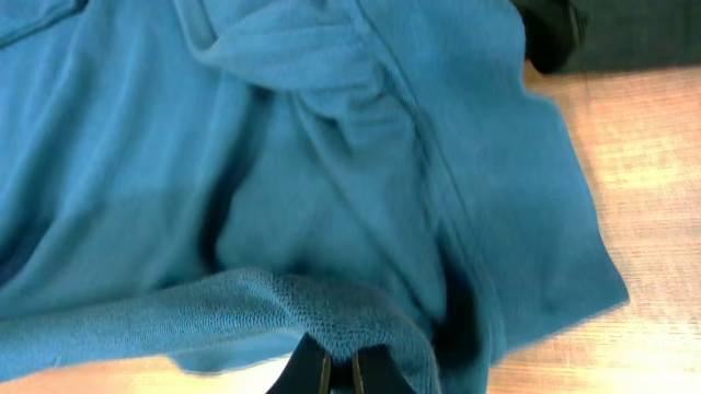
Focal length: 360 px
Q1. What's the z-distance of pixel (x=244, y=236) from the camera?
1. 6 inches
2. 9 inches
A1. 2

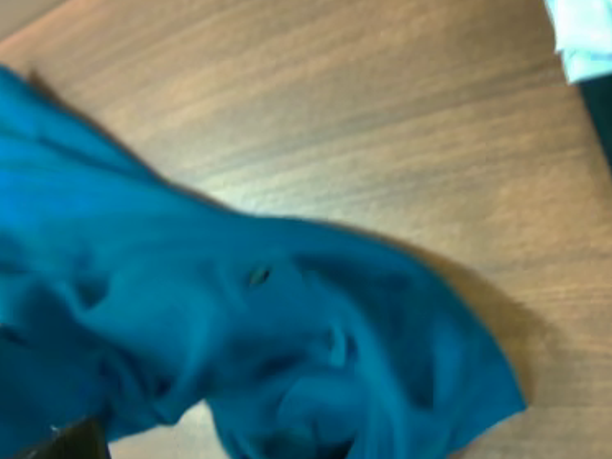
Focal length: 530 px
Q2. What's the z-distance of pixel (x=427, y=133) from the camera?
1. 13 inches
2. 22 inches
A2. 1

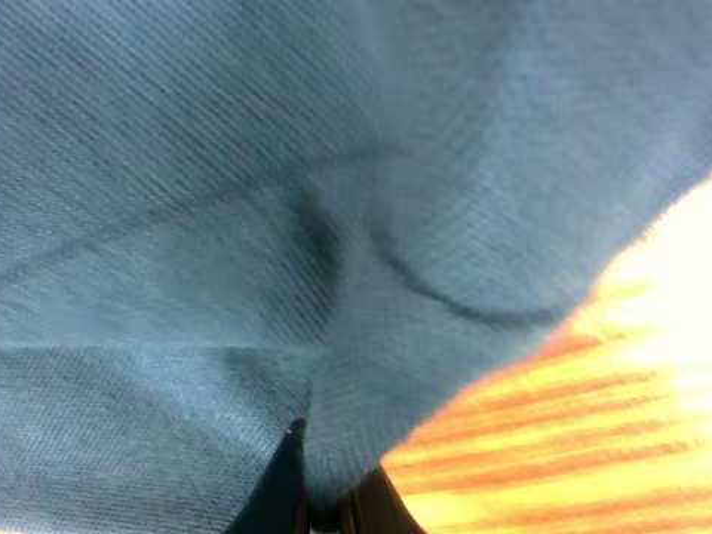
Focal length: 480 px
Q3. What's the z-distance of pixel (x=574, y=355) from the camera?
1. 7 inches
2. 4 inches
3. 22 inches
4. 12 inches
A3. 2

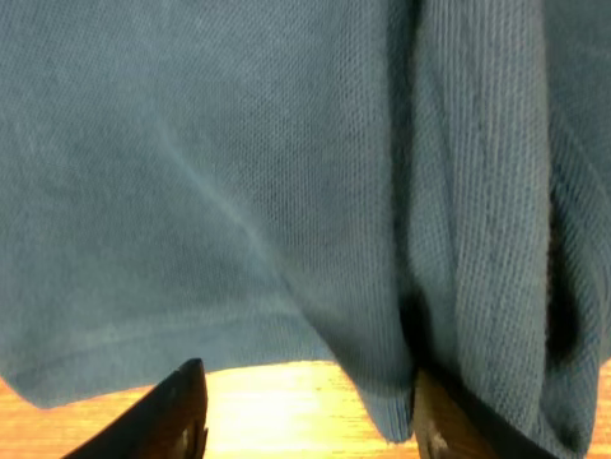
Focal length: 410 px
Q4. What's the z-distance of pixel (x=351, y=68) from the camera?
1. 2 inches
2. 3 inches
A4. 2

